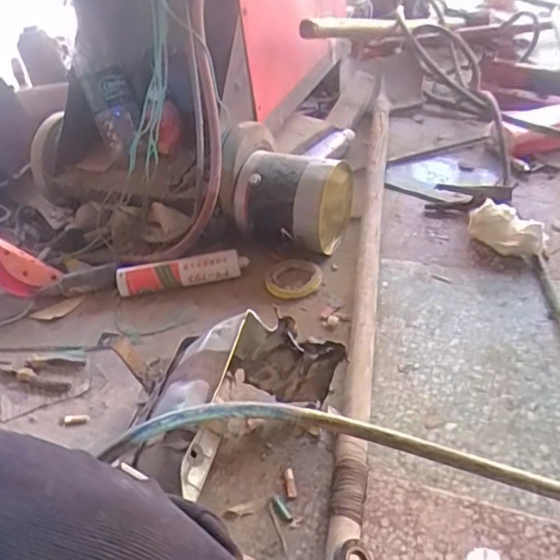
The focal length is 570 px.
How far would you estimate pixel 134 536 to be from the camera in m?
0.247

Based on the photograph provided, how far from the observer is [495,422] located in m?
0.704

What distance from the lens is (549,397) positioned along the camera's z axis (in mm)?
720

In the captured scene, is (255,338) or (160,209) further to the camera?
(160,209)

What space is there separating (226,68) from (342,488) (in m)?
0.737

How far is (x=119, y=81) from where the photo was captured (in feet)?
3.632

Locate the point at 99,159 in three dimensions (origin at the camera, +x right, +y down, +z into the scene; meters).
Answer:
(-0.355, -0.236, 1.122)

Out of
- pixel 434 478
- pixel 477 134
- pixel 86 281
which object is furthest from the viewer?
pixel 477 134

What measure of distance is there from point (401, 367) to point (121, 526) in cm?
58.6

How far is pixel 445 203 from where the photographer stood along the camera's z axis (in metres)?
1.086

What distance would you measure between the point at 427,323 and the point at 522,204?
0.389m

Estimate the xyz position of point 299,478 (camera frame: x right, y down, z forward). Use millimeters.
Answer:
(23, 232, 670)

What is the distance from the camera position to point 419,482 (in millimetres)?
649

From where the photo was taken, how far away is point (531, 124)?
126.9 cm

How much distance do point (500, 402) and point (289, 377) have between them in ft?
0.882

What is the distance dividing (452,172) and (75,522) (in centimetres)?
110.8

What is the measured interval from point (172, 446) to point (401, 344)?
39.7 cm

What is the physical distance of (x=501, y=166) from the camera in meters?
1.242

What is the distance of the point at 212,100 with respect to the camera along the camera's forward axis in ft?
2.974

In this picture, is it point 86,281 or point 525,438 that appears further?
point 86,281

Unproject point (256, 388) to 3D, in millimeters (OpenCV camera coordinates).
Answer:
(-31, 142, 751)

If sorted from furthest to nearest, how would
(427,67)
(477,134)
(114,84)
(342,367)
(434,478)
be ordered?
(427,67) → (477,134) → (114,84) → (342,367) → (434,478)
